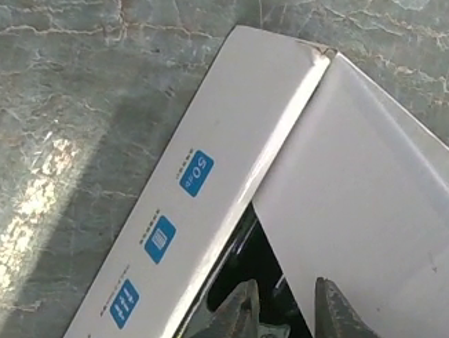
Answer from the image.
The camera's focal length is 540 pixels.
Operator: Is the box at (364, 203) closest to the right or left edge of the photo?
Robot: right
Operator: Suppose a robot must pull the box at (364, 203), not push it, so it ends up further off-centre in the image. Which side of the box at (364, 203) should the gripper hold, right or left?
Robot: right
